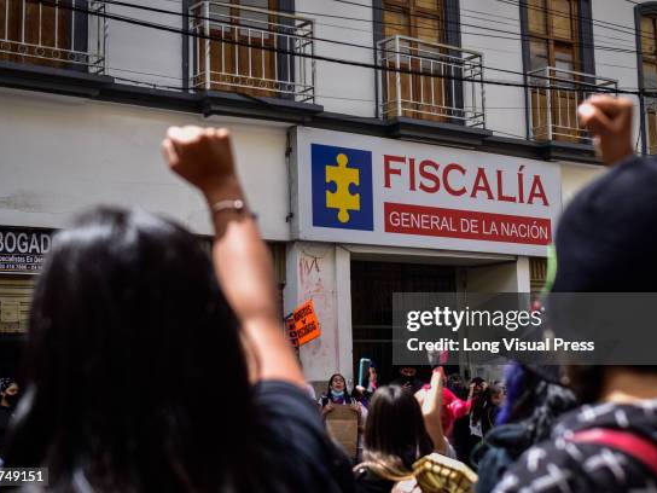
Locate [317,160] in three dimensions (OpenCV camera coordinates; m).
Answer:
(-0.15, -1.14, 13.48)

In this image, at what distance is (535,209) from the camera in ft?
51.5

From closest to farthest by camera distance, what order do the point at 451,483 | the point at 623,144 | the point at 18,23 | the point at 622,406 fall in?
the point at 622,406 → the point at 623,144 → the point at 451,483 → the point at 18,23

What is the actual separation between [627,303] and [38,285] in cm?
85

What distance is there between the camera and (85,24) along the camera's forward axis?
39.1 feet

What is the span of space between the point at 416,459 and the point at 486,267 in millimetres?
11835

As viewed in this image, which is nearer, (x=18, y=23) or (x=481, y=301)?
(x=18, y=23)

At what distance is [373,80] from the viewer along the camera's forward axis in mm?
14298

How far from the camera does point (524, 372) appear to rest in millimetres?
2708

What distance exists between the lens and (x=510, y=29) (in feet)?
51.9

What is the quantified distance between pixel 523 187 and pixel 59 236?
14.6 metres

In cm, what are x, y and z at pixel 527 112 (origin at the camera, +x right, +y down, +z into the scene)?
(307, -206, 1578)

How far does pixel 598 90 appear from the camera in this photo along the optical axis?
16.3m

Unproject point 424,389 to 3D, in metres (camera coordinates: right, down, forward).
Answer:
(0.48, 0.72, 5.10)

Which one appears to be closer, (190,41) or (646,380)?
(646,380)

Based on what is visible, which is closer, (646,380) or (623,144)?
(646,380)

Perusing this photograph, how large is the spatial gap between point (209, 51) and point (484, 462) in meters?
10.6

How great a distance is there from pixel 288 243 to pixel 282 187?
74cm

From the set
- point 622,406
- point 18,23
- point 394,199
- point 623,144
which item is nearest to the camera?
point 622,406

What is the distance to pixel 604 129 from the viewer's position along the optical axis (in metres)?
1.93

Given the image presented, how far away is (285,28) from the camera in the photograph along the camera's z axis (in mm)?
13444

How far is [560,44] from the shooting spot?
1662 cm

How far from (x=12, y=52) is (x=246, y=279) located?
1041 cm
